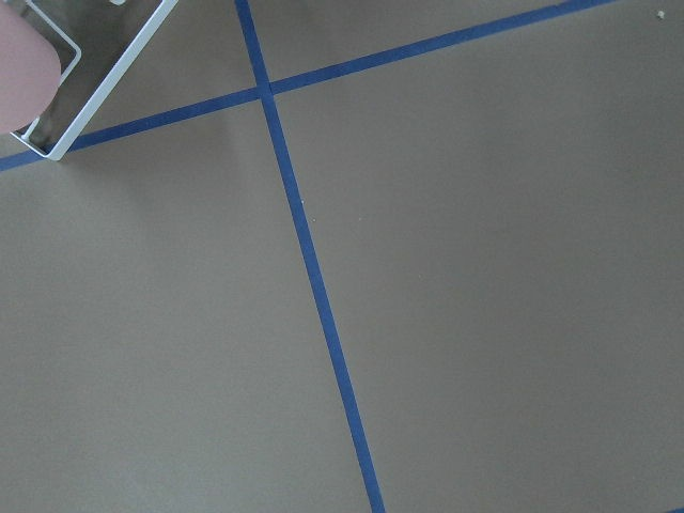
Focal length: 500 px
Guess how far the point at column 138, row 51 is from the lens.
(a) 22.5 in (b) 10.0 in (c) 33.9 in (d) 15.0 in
(d)
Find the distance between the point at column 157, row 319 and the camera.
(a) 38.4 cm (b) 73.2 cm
(a)
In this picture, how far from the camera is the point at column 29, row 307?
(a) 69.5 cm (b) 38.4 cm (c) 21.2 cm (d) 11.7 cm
(b)
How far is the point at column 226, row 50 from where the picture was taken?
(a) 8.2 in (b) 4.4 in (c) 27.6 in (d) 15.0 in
(d)
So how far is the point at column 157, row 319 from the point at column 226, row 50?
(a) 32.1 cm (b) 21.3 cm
(b)
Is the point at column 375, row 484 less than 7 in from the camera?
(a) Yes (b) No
(b)
